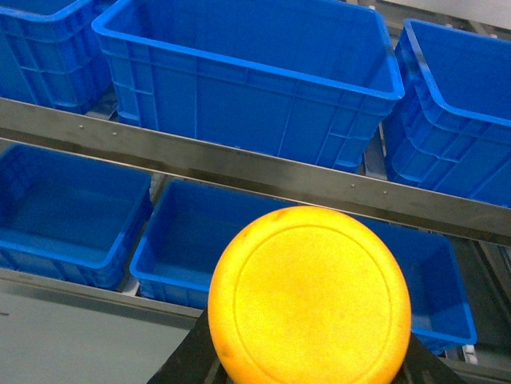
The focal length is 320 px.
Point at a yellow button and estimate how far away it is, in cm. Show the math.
Pixel: (309, 291)
Edges: (208, 294), (409, 294)
Span in the image = 409 - 208 = 201 px
Actual span ≈ 4.2 cm
Distance = focal length × actual span / span in the image = 320 × 4.2 / 201 = 6.7 cm
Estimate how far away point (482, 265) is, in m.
1.07
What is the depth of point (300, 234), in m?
0.07
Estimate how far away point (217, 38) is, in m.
0.68
